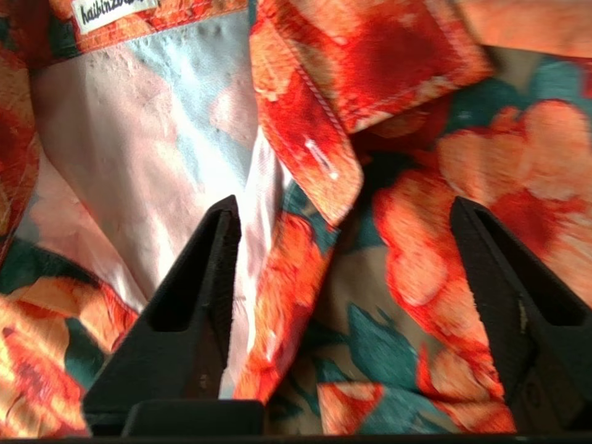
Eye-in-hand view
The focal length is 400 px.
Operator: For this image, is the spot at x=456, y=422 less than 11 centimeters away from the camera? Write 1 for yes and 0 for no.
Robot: 0
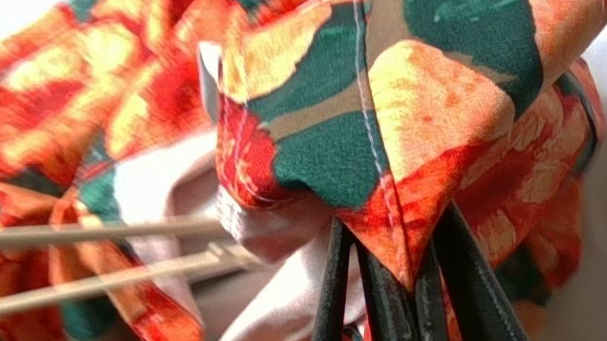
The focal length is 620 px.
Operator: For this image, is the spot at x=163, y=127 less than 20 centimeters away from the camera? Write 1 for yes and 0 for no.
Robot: 0
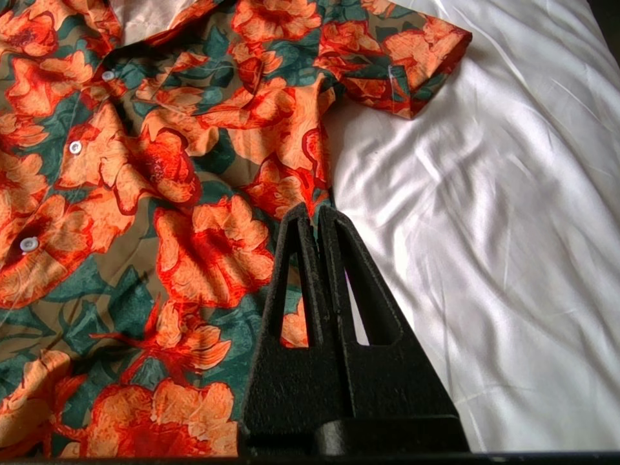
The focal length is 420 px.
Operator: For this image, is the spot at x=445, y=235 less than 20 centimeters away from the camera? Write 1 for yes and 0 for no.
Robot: 0
